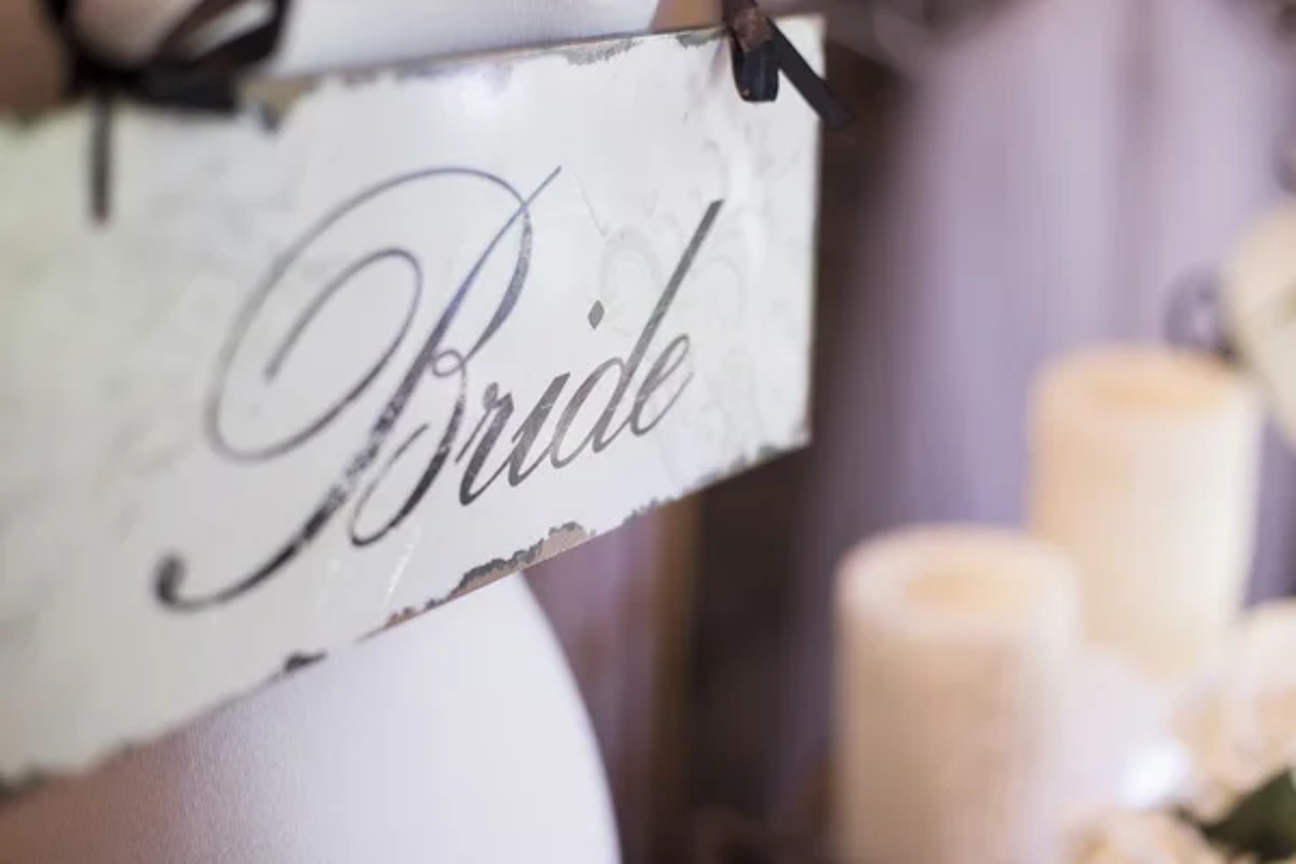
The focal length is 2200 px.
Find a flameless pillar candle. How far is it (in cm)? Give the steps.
Location: (1148, 495)
Edges: (1126, 348), (1178, 677)
Size in the image = sqrt((1178 - 1126)**2 + (677 - 348)**2) = 333 px
Actual size ~ 11.0 cm
Distance = focal length * actual size / size in the image = 2200 * 11.0 / 333 = 72.7 cm
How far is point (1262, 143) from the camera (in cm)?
80.6
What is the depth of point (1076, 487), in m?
0.725
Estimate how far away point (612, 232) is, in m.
0.471
